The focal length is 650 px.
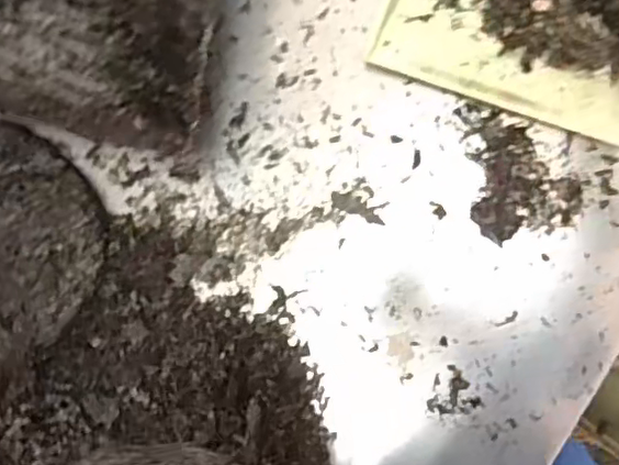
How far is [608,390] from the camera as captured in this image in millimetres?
938

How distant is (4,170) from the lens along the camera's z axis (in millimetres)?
587

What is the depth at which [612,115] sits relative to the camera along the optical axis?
0.546 metres

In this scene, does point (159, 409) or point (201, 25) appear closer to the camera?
point (201, 25)

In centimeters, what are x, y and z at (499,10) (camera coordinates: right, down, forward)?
(14.9, -16.7, 55.7)

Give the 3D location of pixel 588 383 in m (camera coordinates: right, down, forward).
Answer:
(0.239, 0.131, 0.542)

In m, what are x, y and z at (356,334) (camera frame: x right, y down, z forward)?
(0.041, 0.093, 0.564)

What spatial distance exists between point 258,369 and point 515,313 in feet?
0.739

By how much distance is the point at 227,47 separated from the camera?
590mm

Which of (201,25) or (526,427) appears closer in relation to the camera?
(201,25)

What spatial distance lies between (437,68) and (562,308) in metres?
0.221

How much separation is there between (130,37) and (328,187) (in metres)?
0.216

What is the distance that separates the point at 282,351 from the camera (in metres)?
0.560

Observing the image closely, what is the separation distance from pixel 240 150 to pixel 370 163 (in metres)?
0.113

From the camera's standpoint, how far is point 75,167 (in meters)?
0.594

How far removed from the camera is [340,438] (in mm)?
561

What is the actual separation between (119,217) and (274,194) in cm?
14.2

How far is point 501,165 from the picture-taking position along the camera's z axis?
0.555 metres

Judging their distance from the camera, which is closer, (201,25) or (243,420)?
(201,25)

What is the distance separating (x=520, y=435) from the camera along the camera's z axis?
54.1 centimetres

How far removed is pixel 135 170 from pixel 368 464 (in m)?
0.336
